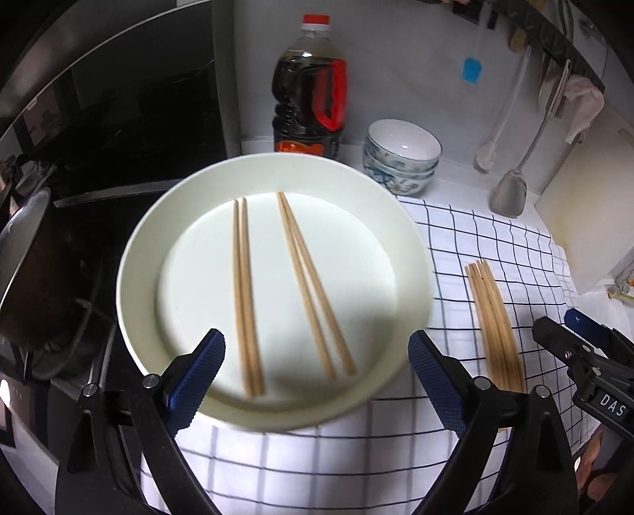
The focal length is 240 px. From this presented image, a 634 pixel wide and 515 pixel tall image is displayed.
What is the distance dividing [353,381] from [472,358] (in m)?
0.16

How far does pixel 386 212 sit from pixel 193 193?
0.23 meters

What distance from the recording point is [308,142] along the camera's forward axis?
11.13 inches

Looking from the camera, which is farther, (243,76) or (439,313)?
(243,76)

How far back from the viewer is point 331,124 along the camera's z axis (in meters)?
0.27

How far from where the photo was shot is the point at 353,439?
181mm

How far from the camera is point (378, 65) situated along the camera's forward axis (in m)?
0.27

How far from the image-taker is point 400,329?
211 millimetres

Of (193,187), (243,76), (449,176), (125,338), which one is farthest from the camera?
(449,176)

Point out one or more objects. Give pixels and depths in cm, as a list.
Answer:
- white plate [139,253]: 19.9 cm
- checked cloth [468,229]: 33.1 cm

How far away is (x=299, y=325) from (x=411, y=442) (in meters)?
0.16

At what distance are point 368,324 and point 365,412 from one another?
0.09 meters

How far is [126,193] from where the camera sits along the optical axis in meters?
0.34

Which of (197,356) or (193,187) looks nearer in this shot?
(197,356)

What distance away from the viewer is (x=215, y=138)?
0.976 feet

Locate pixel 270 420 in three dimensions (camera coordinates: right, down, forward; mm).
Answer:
(-32, 107, 141)

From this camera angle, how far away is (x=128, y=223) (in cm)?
30.7

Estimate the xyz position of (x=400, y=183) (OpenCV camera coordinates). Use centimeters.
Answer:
(11.9, -11.6, 32.0)
